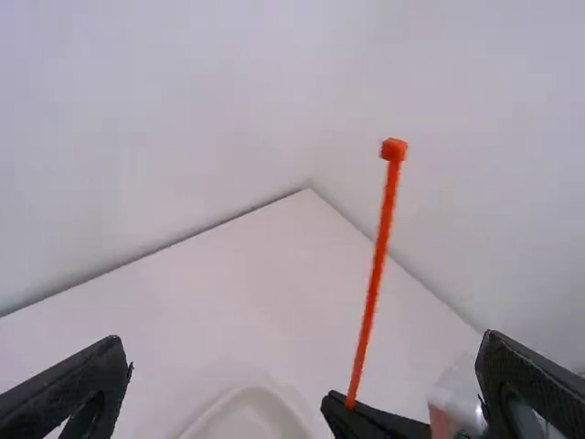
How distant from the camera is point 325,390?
563 mm

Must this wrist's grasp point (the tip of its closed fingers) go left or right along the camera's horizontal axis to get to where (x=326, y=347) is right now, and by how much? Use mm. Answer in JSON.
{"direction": "right", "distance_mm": 46}

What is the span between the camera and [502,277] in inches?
31.62

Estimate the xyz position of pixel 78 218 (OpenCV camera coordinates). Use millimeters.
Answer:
(-283, -6, 450)

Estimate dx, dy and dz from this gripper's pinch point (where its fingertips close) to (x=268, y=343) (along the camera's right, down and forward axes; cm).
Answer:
(-5.3, 16.1, 48.5)

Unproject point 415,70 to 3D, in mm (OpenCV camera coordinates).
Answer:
(251, -332, 774)

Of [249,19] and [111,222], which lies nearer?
[249,19]

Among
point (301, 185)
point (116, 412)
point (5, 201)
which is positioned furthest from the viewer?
point (301, 185)

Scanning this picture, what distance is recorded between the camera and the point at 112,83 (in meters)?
0.373

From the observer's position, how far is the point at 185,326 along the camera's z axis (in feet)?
1.755

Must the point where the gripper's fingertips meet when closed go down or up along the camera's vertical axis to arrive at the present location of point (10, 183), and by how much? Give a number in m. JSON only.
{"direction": "up", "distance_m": 0.074}

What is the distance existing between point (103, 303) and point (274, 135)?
0.414 meters

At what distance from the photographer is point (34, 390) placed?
65mm

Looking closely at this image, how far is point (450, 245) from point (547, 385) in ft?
2.750

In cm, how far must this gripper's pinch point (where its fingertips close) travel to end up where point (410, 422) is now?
16.2

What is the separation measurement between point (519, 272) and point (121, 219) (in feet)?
2.614

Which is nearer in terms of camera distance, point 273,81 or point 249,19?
point 249,19

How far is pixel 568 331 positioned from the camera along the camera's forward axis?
0.761m

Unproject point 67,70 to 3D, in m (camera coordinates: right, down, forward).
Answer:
(-0.218, -0.142, 0.330)

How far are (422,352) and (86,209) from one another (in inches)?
25.85

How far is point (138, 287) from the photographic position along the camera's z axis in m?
0.547

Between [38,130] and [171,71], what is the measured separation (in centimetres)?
15.5

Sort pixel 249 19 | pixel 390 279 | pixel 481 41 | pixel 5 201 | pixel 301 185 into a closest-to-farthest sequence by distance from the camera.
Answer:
pixel 5 201
pixel 249 19
pixel 481 41
pixel 390 279
pixel 301 185

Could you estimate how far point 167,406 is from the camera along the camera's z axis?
1.460ft

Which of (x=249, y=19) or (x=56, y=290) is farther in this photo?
(x=56, y=290)

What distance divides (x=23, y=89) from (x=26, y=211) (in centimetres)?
14.2

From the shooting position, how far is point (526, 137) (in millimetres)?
701
